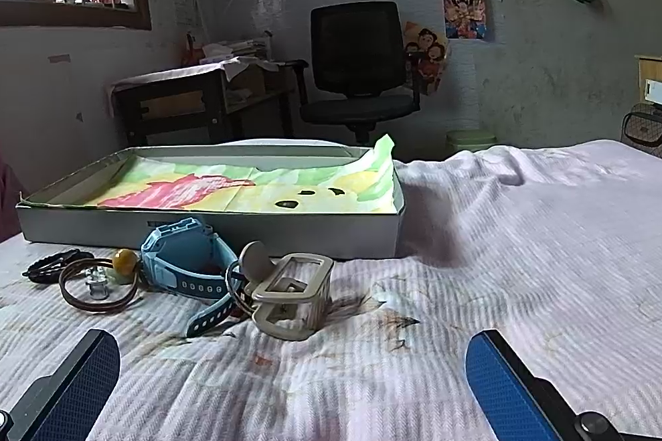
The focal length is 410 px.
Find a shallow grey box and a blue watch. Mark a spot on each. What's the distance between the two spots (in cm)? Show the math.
Shallow grey box: pixel (53, 215), depth ≈ 32.1 cm
Blue watch: pixel (187, 245), depth ≈ 28.0 cm
Difference in the image plane ≈ 13.8 cm
Depth difference = 32.1 - 28.0 = 4.1 cm
Straight-line distance = √(difference in the image plane² + depth difference²) = √(13.8² + 4.1²) = 14.4 cm
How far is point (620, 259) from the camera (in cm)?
24.8
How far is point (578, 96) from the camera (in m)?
1.920
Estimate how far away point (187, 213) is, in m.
0.299
